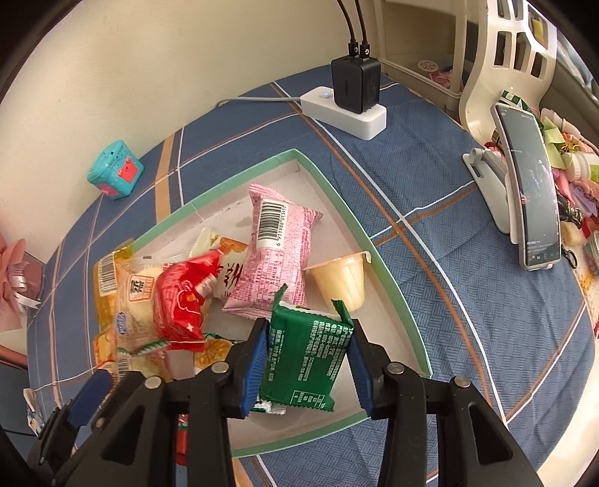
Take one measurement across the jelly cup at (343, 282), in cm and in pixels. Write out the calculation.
Physical size ≈ 3.8 cm
Opposite edges: (336, 257), (352, 311)
Size in pixels = √((352 - 336)² + (311 - 257)²) = 56 px
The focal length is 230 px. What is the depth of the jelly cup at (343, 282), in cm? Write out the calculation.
Distance = focal length · physical size / size in pixels = 230 · 3.8 / 56 = 15.6 cm
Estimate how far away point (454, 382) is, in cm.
6.3
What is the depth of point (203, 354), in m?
0.15
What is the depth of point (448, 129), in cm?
22.8
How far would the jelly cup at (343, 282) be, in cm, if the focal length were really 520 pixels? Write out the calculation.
Distance = focal length · physical size / size in pixels = 520 · 3.8 / 56 = 35.3 cm
